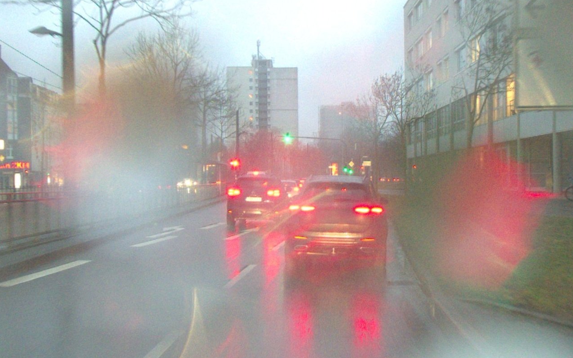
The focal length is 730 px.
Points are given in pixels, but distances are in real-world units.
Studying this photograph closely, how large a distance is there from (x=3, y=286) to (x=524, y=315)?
700 cm

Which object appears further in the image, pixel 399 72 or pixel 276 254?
pixel 276 254

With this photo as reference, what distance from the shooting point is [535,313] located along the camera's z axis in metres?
8.08

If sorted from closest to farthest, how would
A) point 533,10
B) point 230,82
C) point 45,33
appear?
point 533,10
point 45,33
point 230,82

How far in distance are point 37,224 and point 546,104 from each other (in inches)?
401

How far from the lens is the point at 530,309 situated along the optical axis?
320 inches

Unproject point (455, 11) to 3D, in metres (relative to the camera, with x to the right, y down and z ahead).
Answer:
(2.35, -2.23, 10.08)

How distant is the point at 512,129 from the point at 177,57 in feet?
93.1

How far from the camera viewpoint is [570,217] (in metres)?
18.2

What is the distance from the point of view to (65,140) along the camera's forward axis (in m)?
18.0

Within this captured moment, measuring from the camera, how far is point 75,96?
18251 mm

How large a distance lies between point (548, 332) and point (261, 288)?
19.0 feet

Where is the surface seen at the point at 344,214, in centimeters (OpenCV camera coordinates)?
(98, 57, 1235)

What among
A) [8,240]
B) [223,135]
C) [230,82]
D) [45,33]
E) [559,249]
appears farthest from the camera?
[223,135]

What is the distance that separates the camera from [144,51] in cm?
3671

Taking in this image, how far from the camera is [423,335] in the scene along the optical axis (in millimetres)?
10185

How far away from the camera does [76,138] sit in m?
18.2

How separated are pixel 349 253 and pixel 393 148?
1.83 metres

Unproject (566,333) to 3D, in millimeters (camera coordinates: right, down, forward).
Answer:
(2804, 1470, 7210)

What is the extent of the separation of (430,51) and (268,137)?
324 cm

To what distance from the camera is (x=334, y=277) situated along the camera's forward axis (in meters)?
12.1

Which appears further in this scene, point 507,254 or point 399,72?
point 507,254

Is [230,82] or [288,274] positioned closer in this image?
[288,274]
